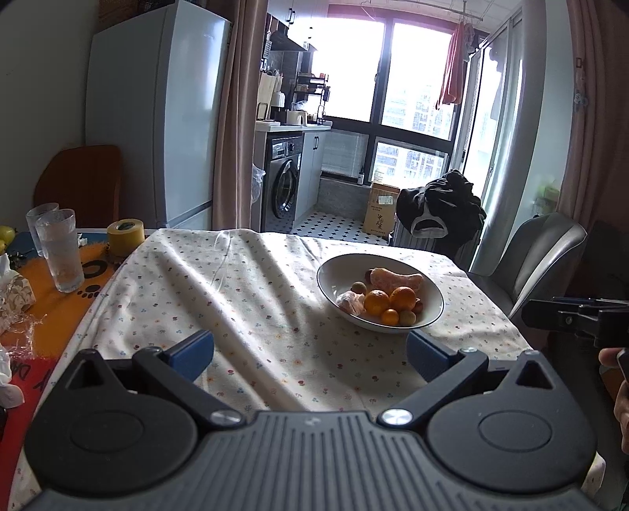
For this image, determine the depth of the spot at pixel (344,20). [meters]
2.16 meters
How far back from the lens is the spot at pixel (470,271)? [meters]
1.38 meters
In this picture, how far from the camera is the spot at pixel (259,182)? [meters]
1.61 meters
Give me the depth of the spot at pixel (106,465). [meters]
0.04 meters
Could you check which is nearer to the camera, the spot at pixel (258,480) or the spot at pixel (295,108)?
the spot at pixel (258,480)
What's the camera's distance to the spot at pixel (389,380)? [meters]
0.32 meters
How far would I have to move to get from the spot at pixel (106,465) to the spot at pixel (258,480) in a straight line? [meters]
0.03 meters
